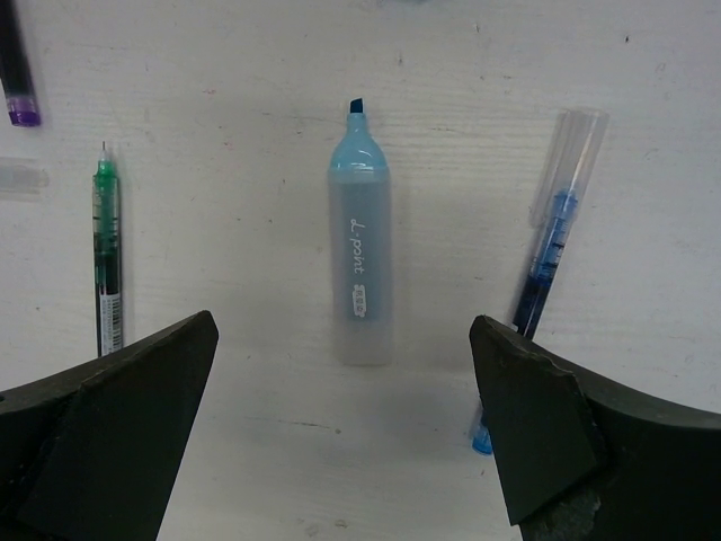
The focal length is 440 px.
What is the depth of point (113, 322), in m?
0.197
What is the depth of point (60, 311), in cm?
20.6
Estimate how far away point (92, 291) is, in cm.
20.2
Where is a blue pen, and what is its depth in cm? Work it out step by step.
Location: (581, 130)
Endpoints: (534, 215), (570, 226)
Apparent size = √((570 - 534)² + (226 - 215)²) = 38 px
Actual size ≈ 1.4 cm
Distance from the camera = focal length × actual size / apparent size = 440 × 1.4 / 38 = 16.2 cm
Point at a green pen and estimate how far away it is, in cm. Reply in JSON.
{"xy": [106, 205], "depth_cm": 18.7}
